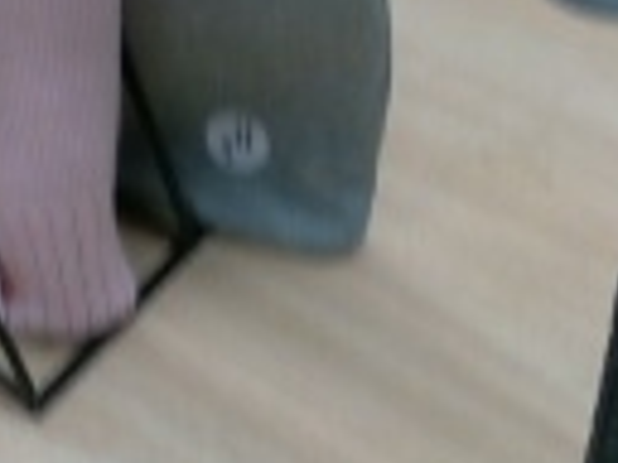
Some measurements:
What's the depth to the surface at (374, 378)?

27.3 cm

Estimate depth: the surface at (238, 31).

24.2 cm

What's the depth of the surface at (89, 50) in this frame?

20.5 cm

